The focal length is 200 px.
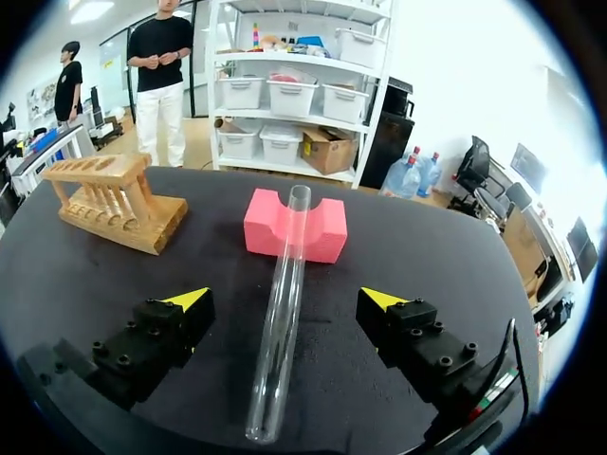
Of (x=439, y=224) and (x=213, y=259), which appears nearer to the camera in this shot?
(x=213, y=259)

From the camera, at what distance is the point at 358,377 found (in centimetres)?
10.2

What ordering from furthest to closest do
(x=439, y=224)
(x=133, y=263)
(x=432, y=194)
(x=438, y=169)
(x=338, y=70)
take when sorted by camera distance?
(x=432, y=194), (x=438, y=169), (x=338, y=70), (x=439, y=224), (x=133, y=263)

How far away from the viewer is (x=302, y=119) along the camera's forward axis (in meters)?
1.19

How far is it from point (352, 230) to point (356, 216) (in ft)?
0.08

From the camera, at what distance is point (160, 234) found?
154mm

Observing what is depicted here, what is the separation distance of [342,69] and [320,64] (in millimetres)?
194

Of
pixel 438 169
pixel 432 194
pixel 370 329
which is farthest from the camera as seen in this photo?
pixel 432 194

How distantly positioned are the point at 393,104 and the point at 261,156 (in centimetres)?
118.3

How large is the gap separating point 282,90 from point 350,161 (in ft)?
2.57

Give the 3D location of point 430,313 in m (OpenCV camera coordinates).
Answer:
(0.056, 0.038, 0.061)

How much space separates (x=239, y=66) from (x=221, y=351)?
6.244ft

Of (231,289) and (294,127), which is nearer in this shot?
(231,289)

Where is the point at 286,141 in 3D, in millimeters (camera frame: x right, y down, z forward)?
(-33, -556, 1331)

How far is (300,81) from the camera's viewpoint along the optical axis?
94.9cm

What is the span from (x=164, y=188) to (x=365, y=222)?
0.839 feet

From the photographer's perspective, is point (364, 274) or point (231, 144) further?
point (231, 144)

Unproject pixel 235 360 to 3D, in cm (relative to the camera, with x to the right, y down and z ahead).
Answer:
(-3.7, 9.2, 10.5)

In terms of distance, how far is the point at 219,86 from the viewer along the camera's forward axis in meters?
1.06

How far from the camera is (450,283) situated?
6.46 inches

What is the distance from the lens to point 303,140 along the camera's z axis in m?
1.47

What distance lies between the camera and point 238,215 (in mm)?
204

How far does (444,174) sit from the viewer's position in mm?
1745
